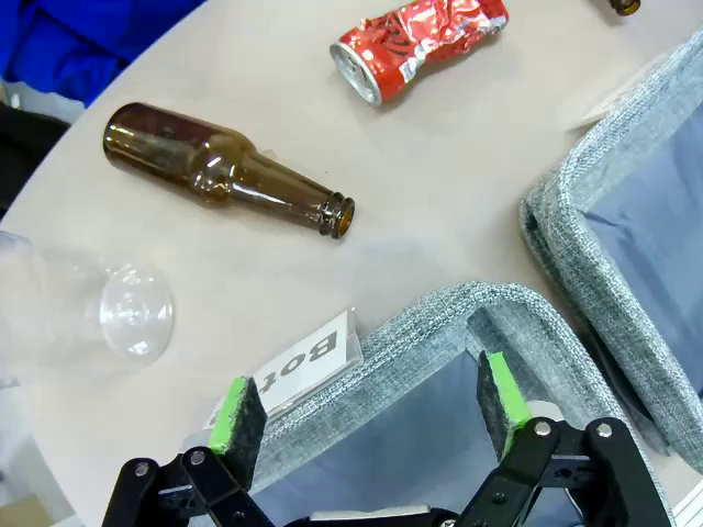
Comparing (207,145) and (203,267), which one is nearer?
(207,145)

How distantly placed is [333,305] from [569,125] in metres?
0.208

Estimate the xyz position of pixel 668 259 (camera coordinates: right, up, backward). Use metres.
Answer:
(0.218, 0.007, -0.213)

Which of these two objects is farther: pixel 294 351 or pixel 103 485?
pixel 103 485

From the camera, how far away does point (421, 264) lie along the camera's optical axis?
248mm

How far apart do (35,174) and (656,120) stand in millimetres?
565

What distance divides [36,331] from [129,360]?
132mm

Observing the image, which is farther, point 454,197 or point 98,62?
point 98,62

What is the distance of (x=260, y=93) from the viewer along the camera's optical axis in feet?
0.916

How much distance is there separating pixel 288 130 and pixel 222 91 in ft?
0.239

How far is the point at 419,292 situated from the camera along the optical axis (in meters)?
0.246

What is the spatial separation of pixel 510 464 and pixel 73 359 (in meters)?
0.352

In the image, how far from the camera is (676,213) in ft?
0.701

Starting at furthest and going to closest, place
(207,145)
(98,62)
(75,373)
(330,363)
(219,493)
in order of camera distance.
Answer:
(98,62) > (75,373) > (207,145) > (330,363) > (219,493)

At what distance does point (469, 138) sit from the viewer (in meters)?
0.250

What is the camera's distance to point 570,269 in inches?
6.62

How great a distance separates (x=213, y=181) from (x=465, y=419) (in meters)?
0.214

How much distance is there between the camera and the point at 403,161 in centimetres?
25.6

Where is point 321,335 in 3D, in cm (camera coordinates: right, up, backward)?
(-1.8, -3.9, -23.4)

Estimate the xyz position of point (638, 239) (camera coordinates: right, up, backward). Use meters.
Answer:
(0.192, 0.020, -0.218)

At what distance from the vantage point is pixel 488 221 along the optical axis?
0.799 feet

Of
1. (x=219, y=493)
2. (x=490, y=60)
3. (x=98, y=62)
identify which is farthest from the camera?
(x=98, y=62)

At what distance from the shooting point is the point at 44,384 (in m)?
0.291
